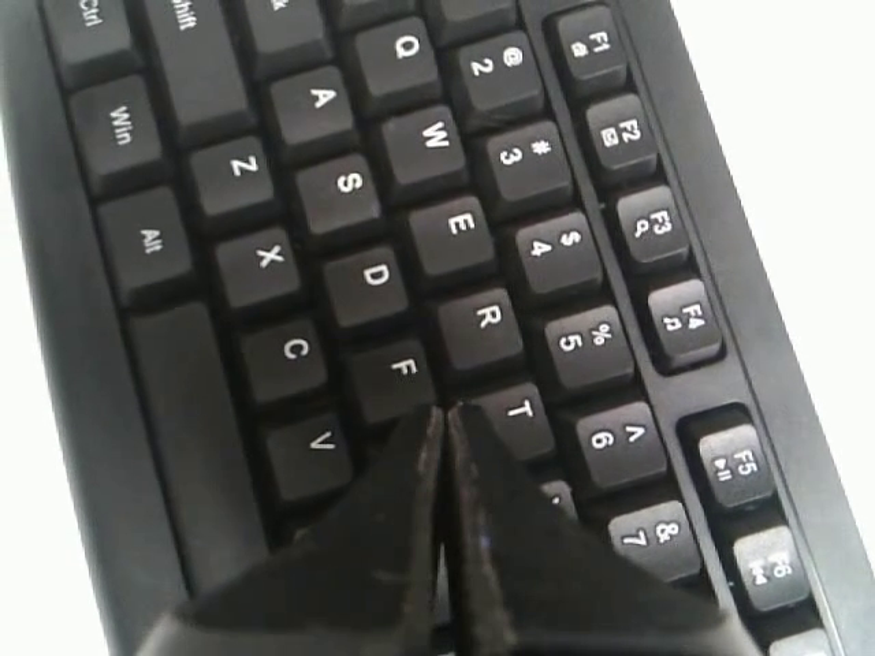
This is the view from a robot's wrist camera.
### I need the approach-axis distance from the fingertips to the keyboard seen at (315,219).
0.029 m

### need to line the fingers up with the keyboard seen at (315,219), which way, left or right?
left

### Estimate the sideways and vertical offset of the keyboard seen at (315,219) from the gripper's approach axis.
left: 0.025 m, up: 0.042 m

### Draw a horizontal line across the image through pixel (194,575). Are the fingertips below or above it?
above

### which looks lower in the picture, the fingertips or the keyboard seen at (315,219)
the fingertips

